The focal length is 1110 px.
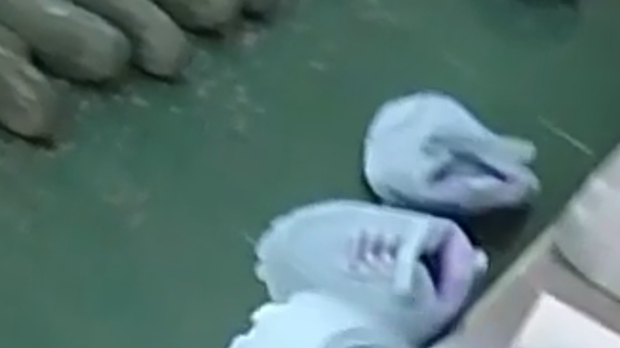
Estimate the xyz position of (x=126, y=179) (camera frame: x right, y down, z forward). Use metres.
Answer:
(-0.148, 0.005, 0.887)

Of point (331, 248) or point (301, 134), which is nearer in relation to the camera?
point (331, 248)

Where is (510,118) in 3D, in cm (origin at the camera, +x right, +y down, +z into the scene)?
(18.0, -5.0, 102.7)

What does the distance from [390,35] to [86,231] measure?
0.379 metres

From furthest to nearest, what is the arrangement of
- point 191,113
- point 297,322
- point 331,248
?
1. point 191,113
2. point 331,248
3. point 297,322

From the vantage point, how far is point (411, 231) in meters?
0.848

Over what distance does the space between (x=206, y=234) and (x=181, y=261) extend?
34 mm

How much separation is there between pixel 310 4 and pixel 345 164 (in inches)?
8.61

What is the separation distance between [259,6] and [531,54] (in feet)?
0.893

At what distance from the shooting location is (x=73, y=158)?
89.1 centimetres

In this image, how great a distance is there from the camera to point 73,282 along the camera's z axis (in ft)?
2.666

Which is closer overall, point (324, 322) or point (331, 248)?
point (324, 322)

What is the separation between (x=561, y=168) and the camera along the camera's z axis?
0.992 m

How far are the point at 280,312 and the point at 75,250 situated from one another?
0.440 meters

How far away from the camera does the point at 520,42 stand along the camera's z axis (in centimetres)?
110.8

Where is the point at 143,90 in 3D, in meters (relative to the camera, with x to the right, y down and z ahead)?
(-0.146, -0.073, 0.968)

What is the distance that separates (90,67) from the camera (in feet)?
3.065

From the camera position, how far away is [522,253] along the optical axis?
889 mm

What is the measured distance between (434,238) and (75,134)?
1.004 feet

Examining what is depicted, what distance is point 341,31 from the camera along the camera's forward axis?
106.2 cm

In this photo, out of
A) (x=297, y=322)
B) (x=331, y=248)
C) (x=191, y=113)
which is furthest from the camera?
(x=191, y=113)

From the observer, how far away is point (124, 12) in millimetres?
985
